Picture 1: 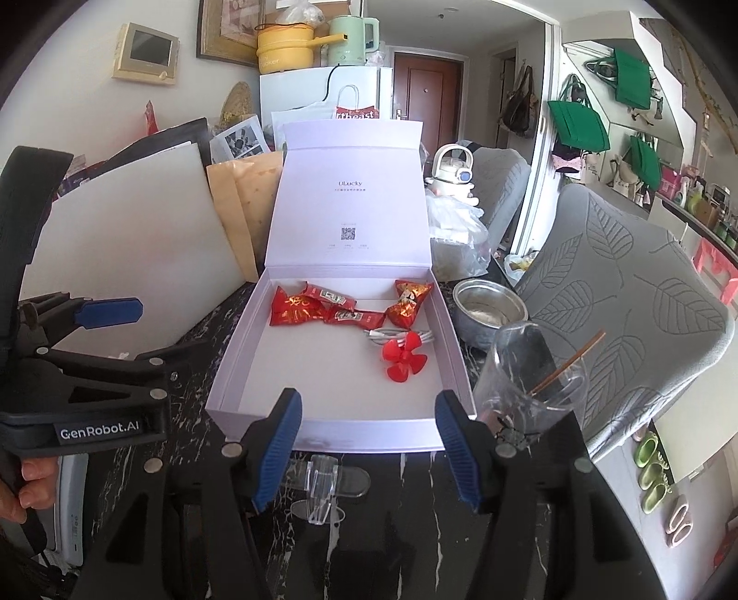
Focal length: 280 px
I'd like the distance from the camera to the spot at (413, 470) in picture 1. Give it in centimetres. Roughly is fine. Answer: 22
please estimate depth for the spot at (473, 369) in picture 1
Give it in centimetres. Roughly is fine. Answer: 31
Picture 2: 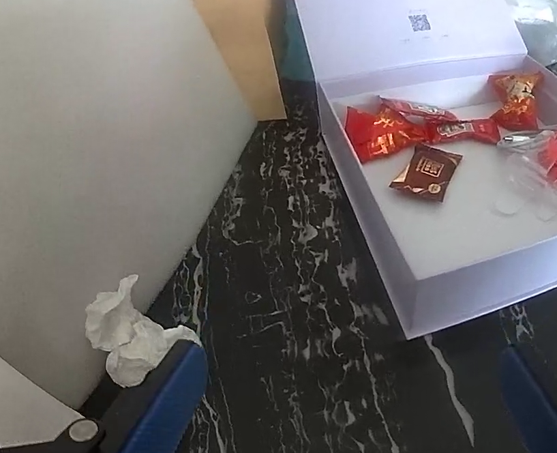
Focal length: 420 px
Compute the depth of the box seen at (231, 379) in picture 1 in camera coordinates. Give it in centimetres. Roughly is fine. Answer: 25
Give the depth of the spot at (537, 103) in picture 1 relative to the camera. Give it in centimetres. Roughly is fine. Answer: 131
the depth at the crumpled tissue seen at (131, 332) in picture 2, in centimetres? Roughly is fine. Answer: 24
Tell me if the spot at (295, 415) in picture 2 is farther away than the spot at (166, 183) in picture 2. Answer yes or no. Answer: No.
